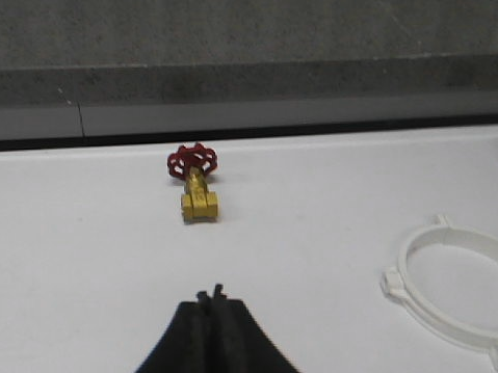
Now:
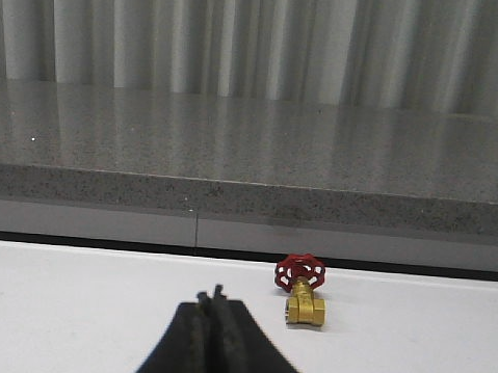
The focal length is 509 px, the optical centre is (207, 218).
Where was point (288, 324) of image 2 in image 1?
[185, 221]
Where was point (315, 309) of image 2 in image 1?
[208, 204]
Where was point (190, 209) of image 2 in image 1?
[67, 100]
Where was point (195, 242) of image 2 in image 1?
[83, 131]
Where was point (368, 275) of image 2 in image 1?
[260, 144]
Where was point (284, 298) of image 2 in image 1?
[178, 191]
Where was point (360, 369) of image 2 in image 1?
[251, 258]
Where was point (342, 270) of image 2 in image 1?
[233, 142]
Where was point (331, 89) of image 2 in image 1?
out of view
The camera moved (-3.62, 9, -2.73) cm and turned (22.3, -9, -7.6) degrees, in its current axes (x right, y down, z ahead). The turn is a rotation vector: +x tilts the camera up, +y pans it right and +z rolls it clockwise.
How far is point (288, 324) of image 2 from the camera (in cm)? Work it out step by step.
Match in image 1: (185, 221)
Lens distortion: small
Without the rotation = (185, 221) rotated by (-22.3, 9, 7.6) degrees = (253, 433)
Parallax in y = 433 - 324 = 109 px
Pixels from centre = 433 - 218 = 215 px
Depth = (focal length · move down - pixels from centre · move ahead) / parallax = (509 · 9 - 215 · (-2.73)) / 109 = (4581 - (-586.95)) / 109 = 5167.95 / 109 = 47.4 cm
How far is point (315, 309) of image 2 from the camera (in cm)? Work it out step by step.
Match in image 1: (208, 204)
Lens distortion: small
Without the rotation = (208, 204) rotated by (-22.3, 9, 7.6) degrees = (280, 418)
Parallax in y = 418 - 309 = 109 px
Pixels from centre = 418 - 218 = 200 px
Depth = (focal length · move down - pixels from centre · move ahead) / parallax = (509 · 9 - 200 · (-2.73)) / 109 = (4581 - (-546)) / 109 = 5127 / 109 = 47.0 cm
